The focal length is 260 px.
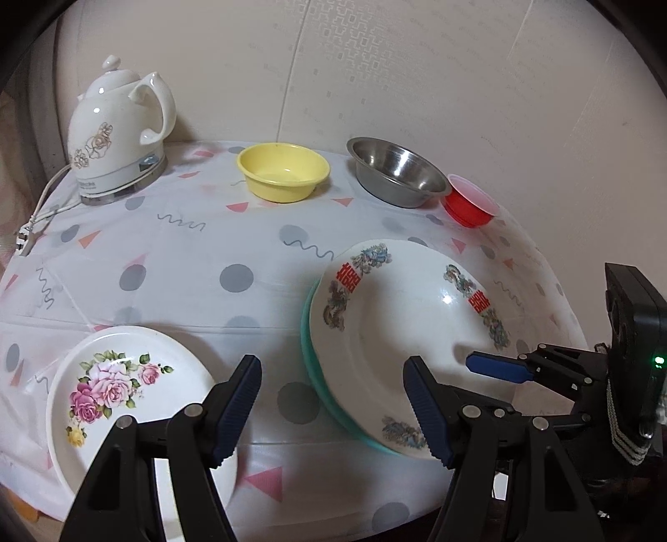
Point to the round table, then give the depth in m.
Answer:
(188, 259), 0.212 m

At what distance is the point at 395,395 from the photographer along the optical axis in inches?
7.03

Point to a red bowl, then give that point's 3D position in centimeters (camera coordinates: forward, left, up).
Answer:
(469, 204), at (34.9, -22.0, 13.4)

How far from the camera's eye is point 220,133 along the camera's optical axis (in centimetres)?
35.0

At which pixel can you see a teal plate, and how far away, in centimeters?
[311,355], 16.3 centimeters

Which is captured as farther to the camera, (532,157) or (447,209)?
(532,157)

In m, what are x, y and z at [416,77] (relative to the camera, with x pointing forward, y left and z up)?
(0.315, -0.149, 0.371)

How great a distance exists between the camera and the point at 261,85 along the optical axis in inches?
11.76

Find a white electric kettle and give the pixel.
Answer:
(117, 134)

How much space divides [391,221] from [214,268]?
0.227 metres

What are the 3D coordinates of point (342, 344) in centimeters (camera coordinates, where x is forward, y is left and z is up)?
(17.3, -0.8, -3.9)

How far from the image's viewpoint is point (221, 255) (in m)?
0.225

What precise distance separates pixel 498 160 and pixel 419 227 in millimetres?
404

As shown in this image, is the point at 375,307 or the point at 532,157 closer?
the point at 375,307

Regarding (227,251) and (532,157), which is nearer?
(227,251)

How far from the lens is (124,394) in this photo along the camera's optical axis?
0.127 m

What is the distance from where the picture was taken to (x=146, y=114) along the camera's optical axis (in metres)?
0.195

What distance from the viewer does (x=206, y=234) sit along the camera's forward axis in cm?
23.5

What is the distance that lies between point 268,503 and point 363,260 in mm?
206

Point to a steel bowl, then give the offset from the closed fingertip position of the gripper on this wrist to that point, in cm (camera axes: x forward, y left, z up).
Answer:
[396, 171], offset (26.3, -11.1, 23.5)

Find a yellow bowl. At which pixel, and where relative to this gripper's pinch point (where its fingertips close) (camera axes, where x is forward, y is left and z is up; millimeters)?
[284, 171], offset (199, 67, 200)

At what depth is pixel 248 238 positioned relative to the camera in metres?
0.245

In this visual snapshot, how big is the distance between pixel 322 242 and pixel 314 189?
81 mm
